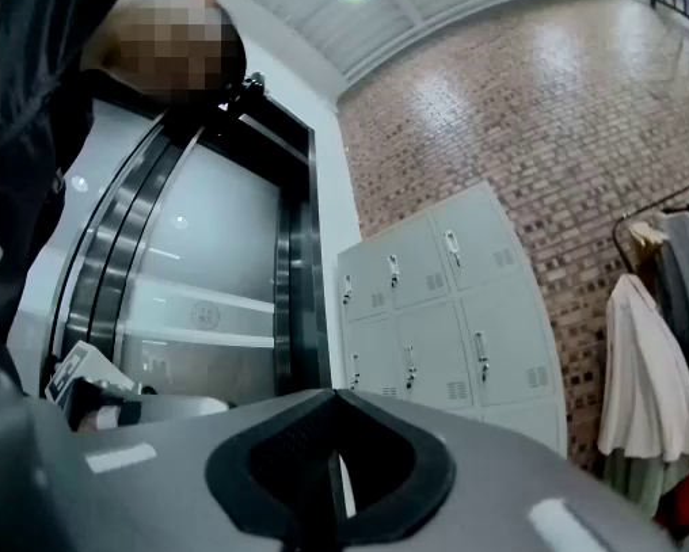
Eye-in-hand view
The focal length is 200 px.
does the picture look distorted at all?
yes, it has a wide fisheye look that bends straight lines, and the view is tilted.
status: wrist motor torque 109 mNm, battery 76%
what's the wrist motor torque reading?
109 mNm
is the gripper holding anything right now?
nothing that i can see
Please report the distance between the lens and the lockers @ x=448, y=320.
Maybe 76.5 centimeters.
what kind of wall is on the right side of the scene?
a brown brick-patterned wall
